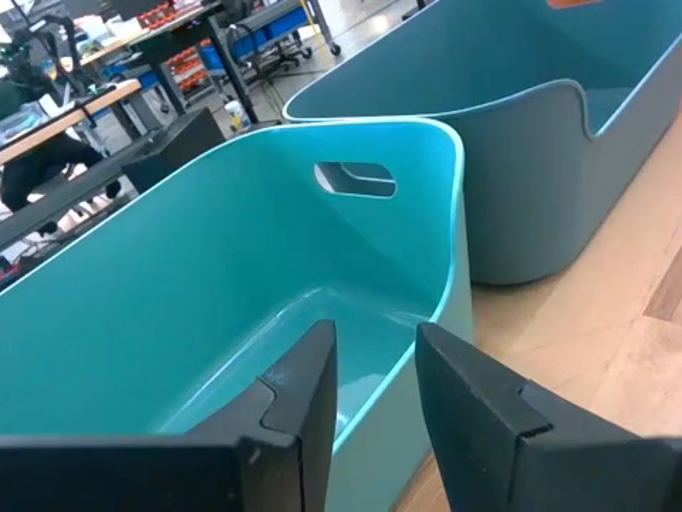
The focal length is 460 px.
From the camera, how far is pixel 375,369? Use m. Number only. 0.26
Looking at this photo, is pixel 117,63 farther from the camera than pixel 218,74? No
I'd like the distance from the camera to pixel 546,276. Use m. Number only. 0.26
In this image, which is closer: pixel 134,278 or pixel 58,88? pixel 134,278
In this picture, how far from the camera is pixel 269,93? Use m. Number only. 4.03
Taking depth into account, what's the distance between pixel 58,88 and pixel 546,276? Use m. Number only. 2.51
